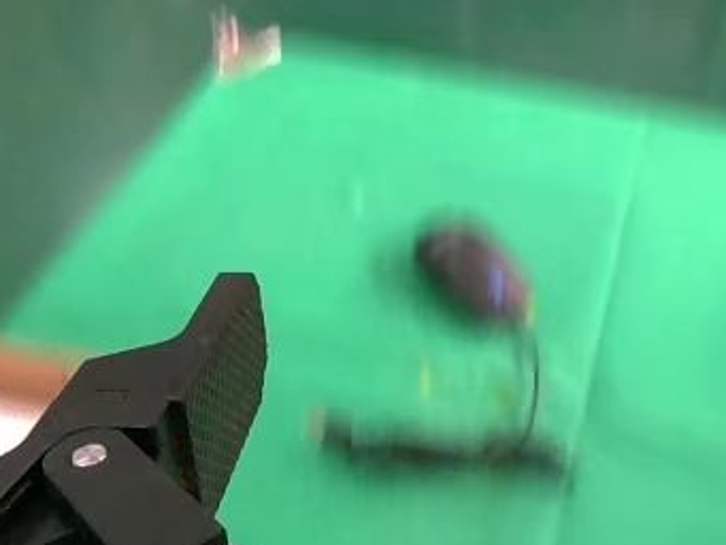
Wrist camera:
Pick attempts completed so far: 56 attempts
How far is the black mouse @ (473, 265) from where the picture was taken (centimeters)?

64.0 cm

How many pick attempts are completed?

56 pick attempts have been completed so far.

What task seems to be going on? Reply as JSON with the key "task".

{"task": "handling a dark corded object on a green surface"}

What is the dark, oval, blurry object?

Looks like a computer mouse

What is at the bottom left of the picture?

A black gripper finger

